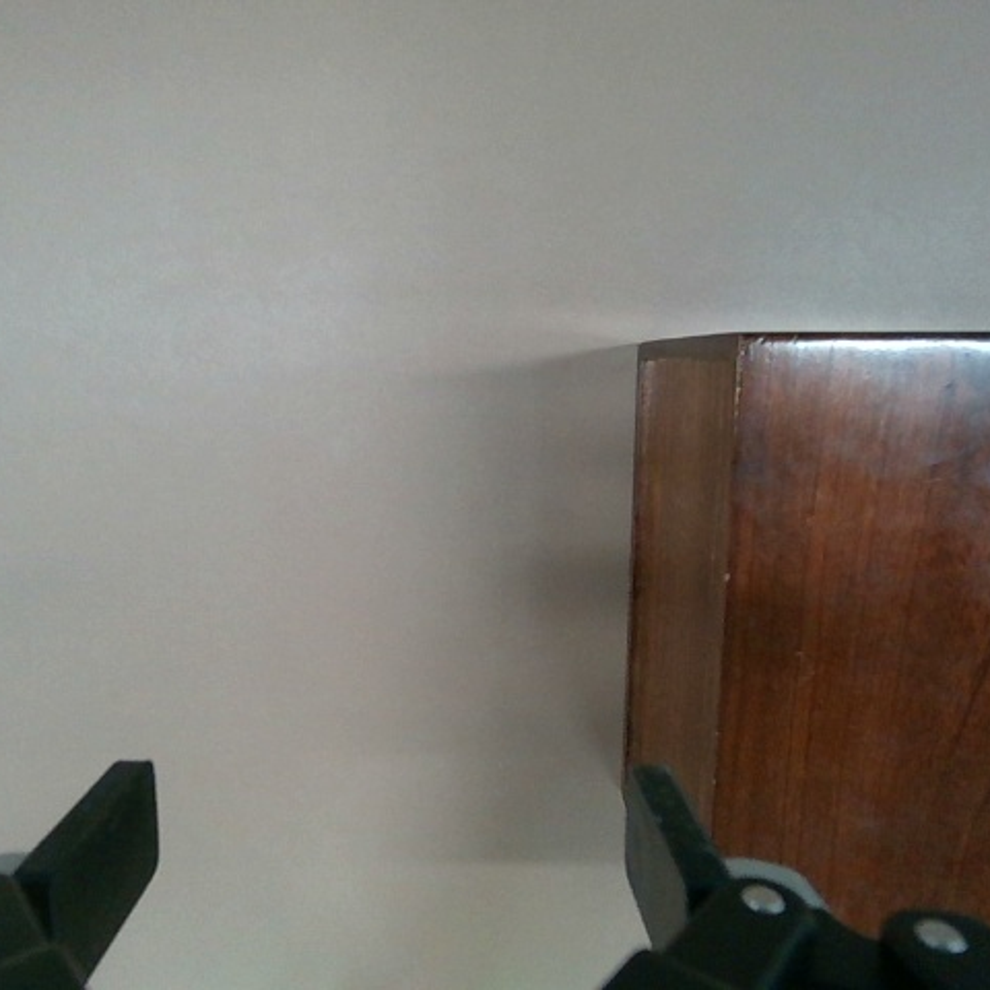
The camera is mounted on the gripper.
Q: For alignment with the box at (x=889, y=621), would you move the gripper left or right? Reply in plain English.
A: Relative to the end effector, the box at (x=889, y=621) falls on the right.
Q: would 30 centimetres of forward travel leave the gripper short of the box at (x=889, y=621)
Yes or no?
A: No
